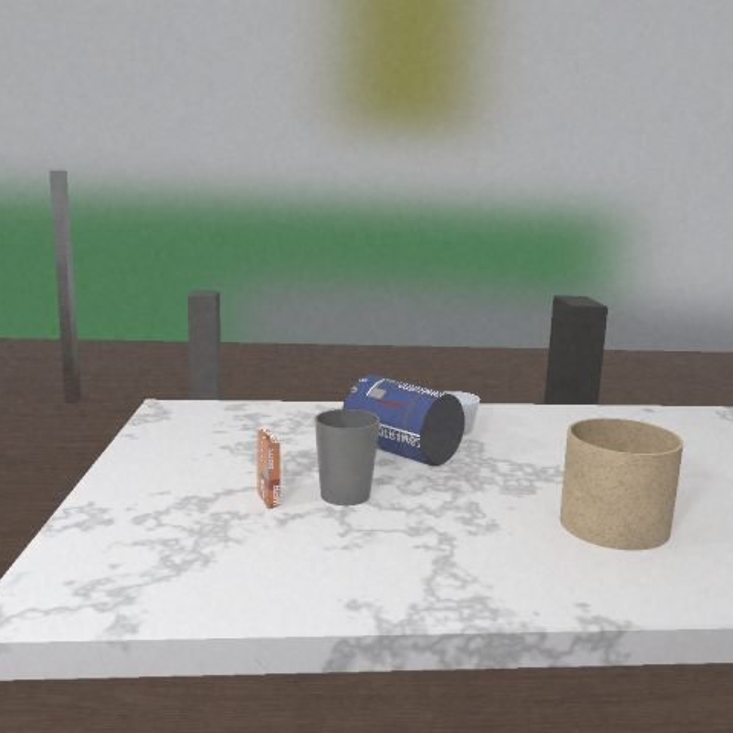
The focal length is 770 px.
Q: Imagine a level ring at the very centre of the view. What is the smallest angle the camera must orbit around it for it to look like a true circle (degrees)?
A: about 76°
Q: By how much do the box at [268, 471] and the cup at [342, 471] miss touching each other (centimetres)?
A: about 3.5 cm
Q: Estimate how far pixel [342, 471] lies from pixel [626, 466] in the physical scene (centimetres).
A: about 23.5 cm
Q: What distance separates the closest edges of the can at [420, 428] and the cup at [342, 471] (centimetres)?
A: about 5.8 cm
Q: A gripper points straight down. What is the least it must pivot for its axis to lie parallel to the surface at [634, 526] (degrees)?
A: about 1°
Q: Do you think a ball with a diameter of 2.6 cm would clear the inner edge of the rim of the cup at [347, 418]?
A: yes
